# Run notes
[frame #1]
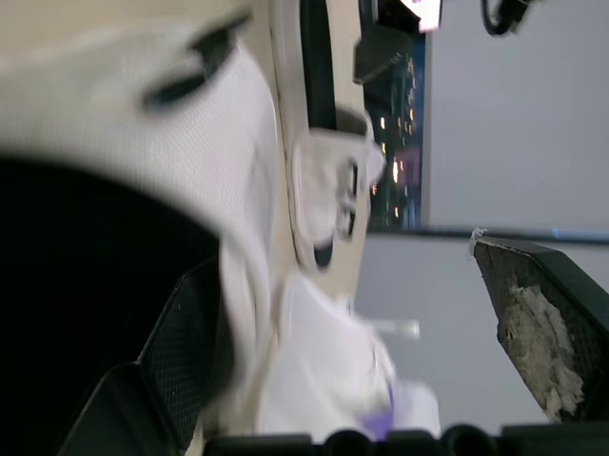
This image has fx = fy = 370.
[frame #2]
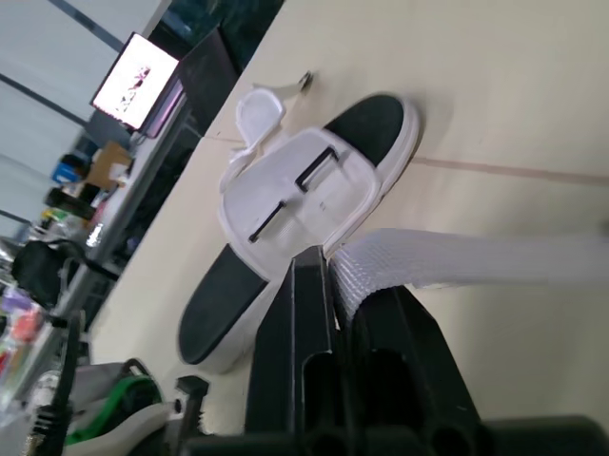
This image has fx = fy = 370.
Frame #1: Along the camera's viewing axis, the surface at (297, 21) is 273 millimeters out.
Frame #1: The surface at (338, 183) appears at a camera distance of 342 millimeters.
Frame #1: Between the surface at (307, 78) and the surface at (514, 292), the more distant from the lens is the surface at (307, 78).
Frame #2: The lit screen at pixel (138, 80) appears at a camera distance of 1259 millimeters.
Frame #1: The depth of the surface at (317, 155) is 319 millimeters.
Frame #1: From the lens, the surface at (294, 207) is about 327 millimeters away.
